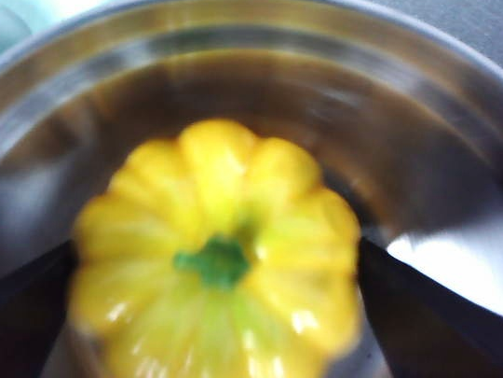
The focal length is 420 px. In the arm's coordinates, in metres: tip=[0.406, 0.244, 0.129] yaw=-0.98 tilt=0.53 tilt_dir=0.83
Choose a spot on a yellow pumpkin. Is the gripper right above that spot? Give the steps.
Yellow pumpkin: at (218, 252)
Spot straight below the gripper: (219, 253)
Error right in the picture ≈ 0.004 m
Error up in the picture ≈ 0.004 m
Picture right, in the arm's axes = (cos(yaw), sin(yaw)) = (cos(-0.98), sin(-0.98)) = (0.557, -0.830)
Picture up, in the arm's axes = (-sin(yaw), cos(yaw)) = (0.830, 0.557)
Move = error right · picture right + error up · picture up = 0.004 · (0.557, -0.830) + 0.004 · (0.830, 0.557) = (0.006, -0.001) m
New position = tip + move = (0.406, 0.244) + (0.006, -0.001) = (0.412, 0.243) m
Distance to move = √(0.006² + (-0.001)²) = 0.006 m
Lined up (within 0.02 m)? 0.006 < 0.02, so yes
